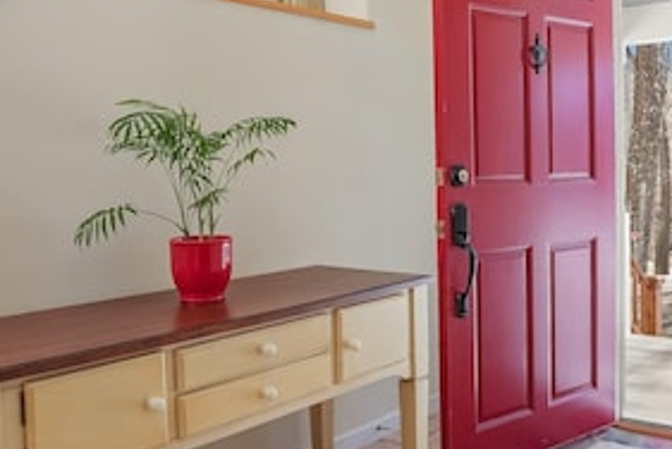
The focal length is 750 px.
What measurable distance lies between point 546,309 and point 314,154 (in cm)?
107

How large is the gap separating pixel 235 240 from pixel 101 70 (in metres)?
0.70

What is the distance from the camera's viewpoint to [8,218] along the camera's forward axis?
2.08 m

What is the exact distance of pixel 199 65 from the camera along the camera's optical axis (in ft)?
8.07

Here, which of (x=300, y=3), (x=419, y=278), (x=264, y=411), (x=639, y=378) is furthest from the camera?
(x=639, y=378)

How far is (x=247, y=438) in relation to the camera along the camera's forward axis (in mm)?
2678

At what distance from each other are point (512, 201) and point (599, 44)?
2.69 ft

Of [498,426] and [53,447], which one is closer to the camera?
[53,447]

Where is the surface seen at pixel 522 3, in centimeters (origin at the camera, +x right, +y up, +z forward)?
(70, 82, 268)

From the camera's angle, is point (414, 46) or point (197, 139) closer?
point (197, 139)

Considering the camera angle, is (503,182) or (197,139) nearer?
(197,139)

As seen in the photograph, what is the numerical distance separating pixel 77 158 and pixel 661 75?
6.78 m

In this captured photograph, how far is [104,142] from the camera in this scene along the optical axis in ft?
7.38

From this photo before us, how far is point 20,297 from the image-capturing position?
2.11m

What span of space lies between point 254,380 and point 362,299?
0.43 m

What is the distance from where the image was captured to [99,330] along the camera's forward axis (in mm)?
1823

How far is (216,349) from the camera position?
73.7 inches

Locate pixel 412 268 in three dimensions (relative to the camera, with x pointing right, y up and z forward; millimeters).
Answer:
(347, -191, 3297)

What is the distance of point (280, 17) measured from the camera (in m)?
2.69

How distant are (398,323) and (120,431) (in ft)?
3.06

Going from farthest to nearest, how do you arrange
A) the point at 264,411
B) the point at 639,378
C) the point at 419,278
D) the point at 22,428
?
the point at 639,378, the point at 419,278, the point at 264,411, the point at 22,428

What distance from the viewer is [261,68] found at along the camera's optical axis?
2.64 m

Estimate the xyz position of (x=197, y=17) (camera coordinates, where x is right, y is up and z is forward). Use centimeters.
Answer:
(-43, 66, 245)
